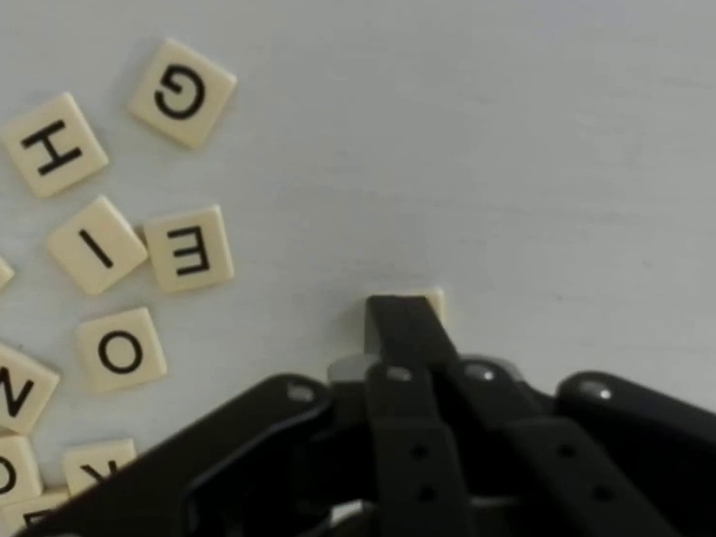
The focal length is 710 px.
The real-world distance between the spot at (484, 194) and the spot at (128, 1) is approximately 9.4 centimetres.
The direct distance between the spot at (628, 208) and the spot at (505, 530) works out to 11.1 centimetres.
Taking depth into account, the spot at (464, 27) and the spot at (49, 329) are 12.3 centimetres apart.
